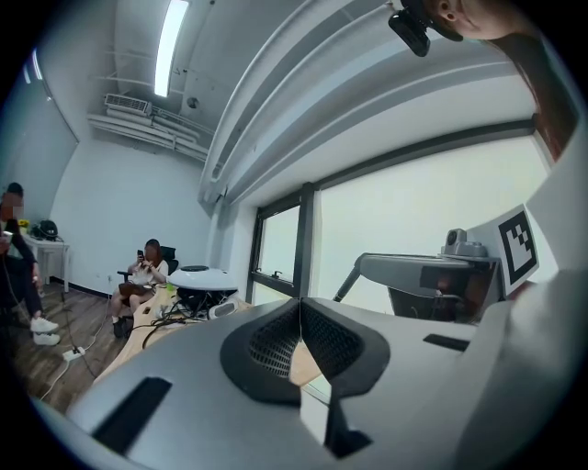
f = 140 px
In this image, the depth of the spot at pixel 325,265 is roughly 39 in.
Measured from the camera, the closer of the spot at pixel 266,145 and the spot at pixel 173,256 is the spot at pixel 266,145.
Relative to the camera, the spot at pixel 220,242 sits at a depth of 89 in.
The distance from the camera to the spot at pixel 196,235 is 85 in.
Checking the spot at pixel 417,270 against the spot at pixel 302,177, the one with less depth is the spot at pixel 417,270.
